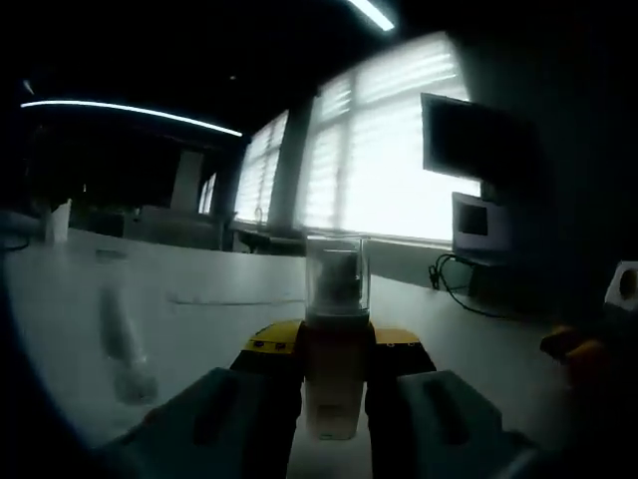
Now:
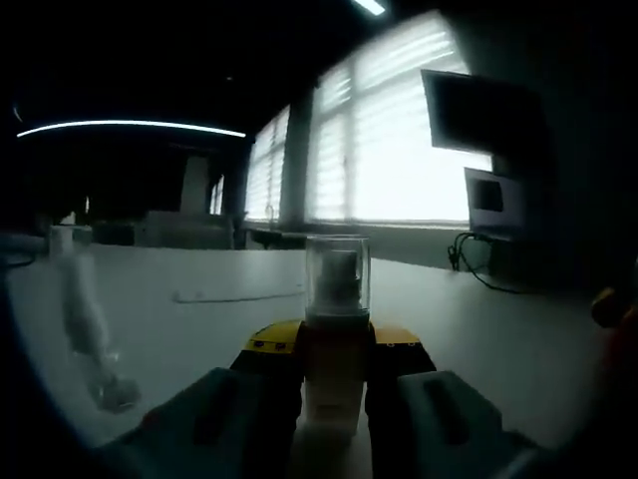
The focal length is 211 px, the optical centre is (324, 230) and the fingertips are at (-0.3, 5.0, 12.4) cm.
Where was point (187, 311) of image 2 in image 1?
[183, 312]
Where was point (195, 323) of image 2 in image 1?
[191, 324]
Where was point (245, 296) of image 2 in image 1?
[237, 301]
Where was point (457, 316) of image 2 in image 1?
[435, 335]
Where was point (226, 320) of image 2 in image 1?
[221, 323]
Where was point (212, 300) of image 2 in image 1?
[205, 303]
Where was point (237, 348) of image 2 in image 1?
[236, 349]
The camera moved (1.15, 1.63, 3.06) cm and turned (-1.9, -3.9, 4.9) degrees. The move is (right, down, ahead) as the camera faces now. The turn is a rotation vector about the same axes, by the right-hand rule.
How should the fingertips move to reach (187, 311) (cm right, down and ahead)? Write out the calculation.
Same point in image 1: (183, 312)
Lens distortion: large, but it mostly cancels out here
Corrected for the turn = (183, 312) rotated by (1.9, 3.9, -4.9) degrees = (211, 311)
Disparity in x = 211 - 187 = 24 px
Pixels from centre = 211 - 324 = -113 px
Depth = (focal length * move right - pixels from centre * move ahead) / disparity = (211 * 1.15 - (-113) * 3.06) / 24 = (242.65 - (-345.78)) / 24 = 588.43 / 24 = 24.5 cm
Right of the camera: about -20.2 cm
Down from the camera: about 12.0 cm
From the fingertips = (right, down, depth) - fingertips = (-20.2, 12.0, 24.5) - (-0.3, 5.0, 12.4) = (-19.9, 7.0, 12.1) cm
If I closed now, would that point be between the fingertips? no
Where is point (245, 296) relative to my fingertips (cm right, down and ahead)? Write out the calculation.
Same point in image 1: (237, 301)
Lens distortion: too large to triangulate
Depth: about 33.4 cm
Right of the camera: about -13.7 cm
Down from the camera: about 11.5 cm
From the fingertips = (right, down, depth) - fingertips = (-13.7, 11.5, 33.4) - (-0.3, 5.0, 12.4) = (-13.4, 6.5, 21.0) cm
If I closed now, would that point be between the fingertips? no
